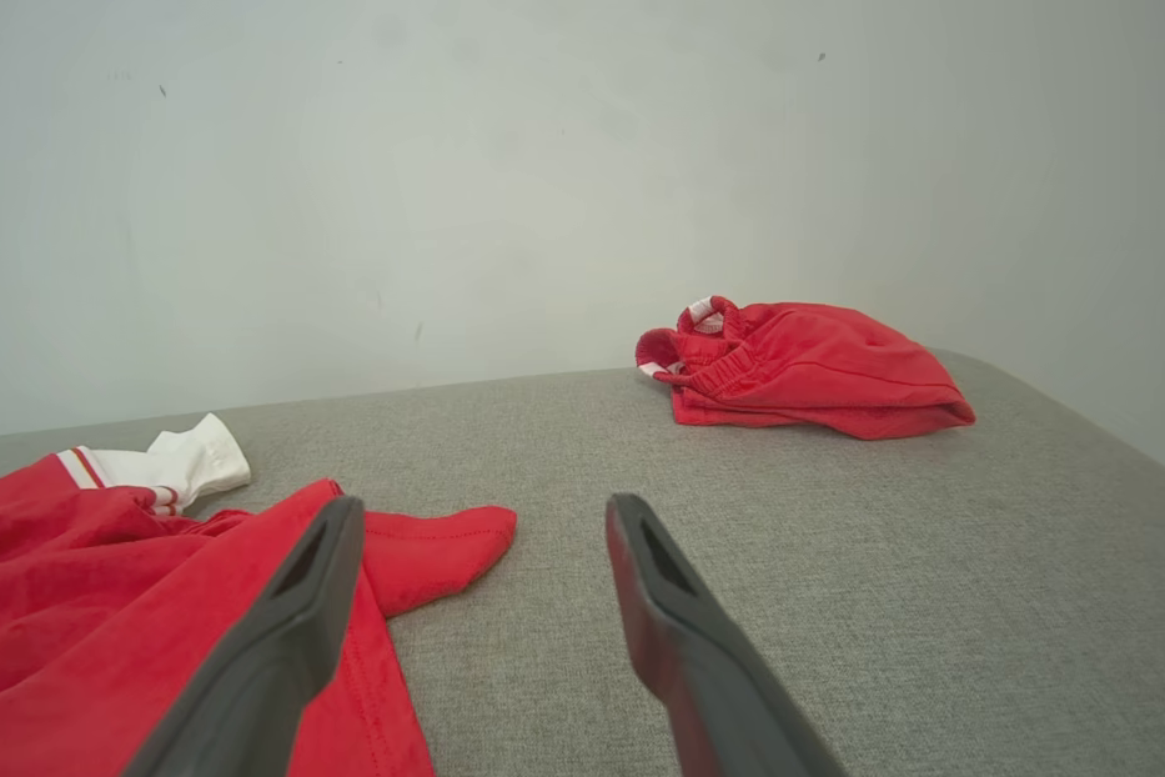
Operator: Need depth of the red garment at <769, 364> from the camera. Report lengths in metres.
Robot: The depth is 0.350 m.
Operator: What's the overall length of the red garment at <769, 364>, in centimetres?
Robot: Somewhere around 18.0 cm.
